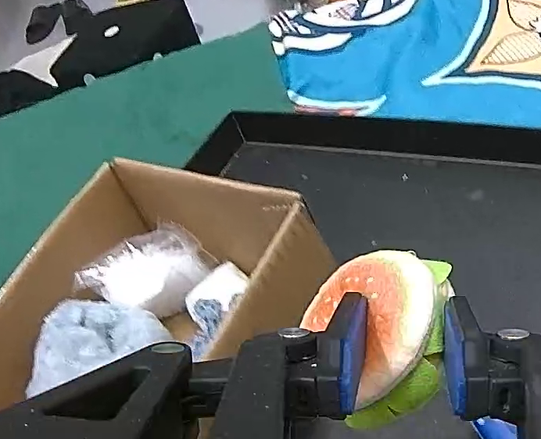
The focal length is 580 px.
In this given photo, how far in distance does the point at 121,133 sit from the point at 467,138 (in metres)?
0.351

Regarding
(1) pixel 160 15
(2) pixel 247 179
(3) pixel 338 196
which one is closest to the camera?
(3) pixel 338 196

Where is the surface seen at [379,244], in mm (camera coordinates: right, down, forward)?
(72, 17, 381)

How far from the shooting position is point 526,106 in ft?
1.378

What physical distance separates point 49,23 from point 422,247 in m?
2.041

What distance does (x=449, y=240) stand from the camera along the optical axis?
1.186 ft

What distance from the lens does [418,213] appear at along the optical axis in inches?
15.19

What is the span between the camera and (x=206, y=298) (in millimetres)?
345

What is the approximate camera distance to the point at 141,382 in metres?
0.090

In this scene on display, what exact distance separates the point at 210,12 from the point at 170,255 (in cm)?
150.8

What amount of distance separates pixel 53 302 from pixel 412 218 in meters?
0.241

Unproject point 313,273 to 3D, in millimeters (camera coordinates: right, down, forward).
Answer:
(21, 28, 297)

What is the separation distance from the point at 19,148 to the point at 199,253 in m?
0.391

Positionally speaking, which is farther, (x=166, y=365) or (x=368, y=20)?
(x=368, y=20)

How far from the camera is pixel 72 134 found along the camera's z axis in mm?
612

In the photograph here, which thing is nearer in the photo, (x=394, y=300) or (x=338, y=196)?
(x=394, y=300)

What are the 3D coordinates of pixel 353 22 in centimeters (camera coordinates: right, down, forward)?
(8.1, -20.2, 57.1)

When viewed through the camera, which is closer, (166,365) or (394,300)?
(166,365)

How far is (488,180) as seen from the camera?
1.253 feet

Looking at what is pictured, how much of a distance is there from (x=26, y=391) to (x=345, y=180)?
10.69 inches

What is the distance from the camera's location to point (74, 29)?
1920mm

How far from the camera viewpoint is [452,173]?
39.7 cm

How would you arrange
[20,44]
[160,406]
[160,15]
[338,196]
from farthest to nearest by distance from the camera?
[20,44] → [160,15] → [338,196] → [160,406]
